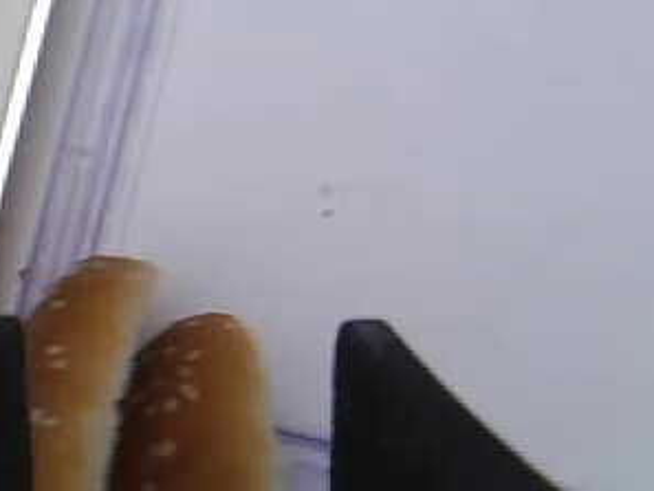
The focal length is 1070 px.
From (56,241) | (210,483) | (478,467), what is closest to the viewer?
(478,467)

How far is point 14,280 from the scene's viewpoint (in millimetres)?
264

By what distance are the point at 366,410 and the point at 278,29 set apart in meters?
0.178

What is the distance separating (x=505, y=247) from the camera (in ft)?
0.880

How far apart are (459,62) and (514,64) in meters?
0.013

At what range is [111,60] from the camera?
265mm

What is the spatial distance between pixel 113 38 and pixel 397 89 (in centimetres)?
7.2

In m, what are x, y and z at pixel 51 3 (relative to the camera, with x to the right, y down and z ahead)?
(-0.069, -0.061, 0.262)

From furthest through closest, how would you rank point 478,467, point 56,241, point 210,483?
point 56,241
point 210,483
point 478,467

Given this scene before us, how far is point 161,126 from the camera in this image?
0.265m

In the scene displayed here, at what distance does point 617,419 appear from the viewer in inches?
10.60

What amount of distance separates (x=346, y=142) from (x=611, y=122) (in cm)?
6.3

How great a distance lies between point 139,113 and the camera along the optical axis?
0.870 ft

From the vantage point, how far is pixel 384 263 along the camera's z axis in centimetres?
26.7

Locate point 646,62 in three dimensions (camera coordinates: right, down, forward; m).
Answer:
(0.076, -0.044, 0.268)

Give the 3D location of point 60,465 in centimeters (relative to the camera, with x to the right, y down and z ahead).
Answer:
(-4.3, 3.5, 17.6)

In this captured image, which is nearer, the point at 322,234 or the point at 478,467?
the point at 478,467

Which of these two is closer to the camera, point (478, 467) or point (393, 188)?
point (478, 467)

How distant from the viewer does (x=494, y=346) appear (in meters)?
0.268

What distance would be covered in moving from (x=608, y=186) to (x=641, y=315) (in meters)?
0.031

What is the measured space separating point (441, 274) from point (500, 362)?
0.95 inches

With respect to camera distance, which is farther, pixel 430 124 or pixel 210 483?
pixel 430 124

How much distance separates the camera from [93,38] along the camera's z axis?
26.4 cm
